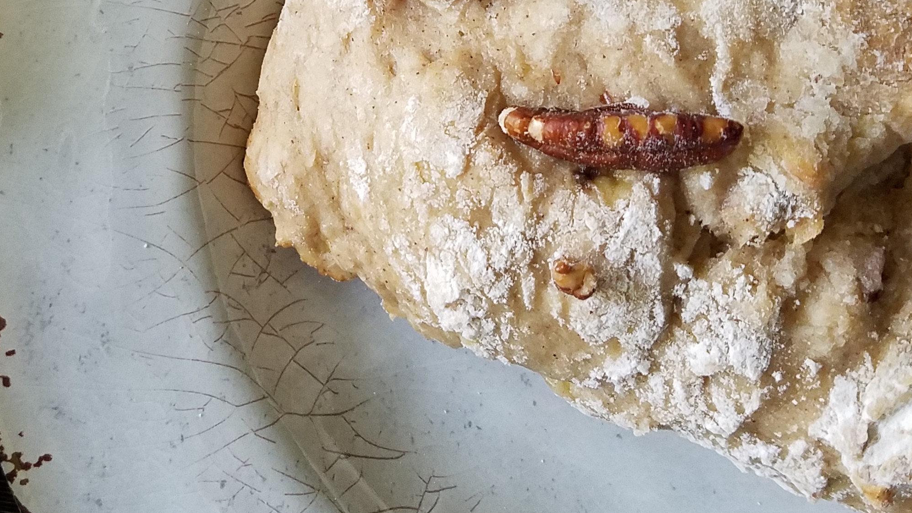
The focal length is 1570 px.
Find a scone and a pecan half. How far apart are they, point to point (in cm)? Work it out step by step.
Scone: at (713, 89), depth ≈ 18.8 cm
Pecan half: at (624, 135), depth ≈ 18.6 cm
Gap in the image plane ≈ 1.2 cm
Depth gap = 18.8 − 18.6 = 0.2 cm
Total distance = √(gap in the image plane² + depth gap²) = √(1.2² + 0.2²) = 1.2 cm
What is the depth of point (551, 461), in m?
0.244
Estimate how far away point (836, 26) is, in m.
0.186
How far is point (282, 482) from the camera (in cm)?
24.1
